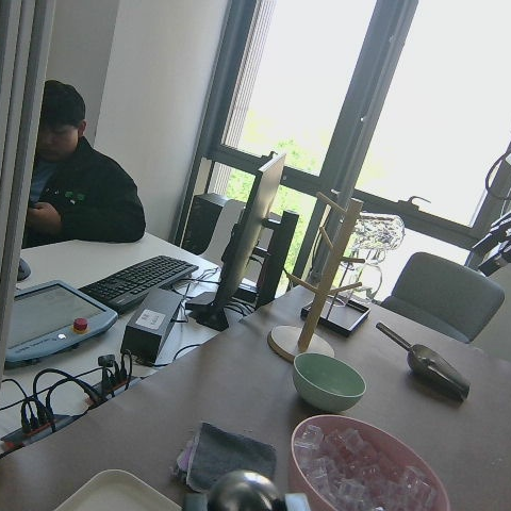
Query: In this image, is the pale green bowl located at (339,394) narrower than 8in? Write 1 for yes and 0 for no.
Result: 1
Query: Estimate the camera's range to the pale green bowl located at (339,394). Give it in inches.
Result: 35.6
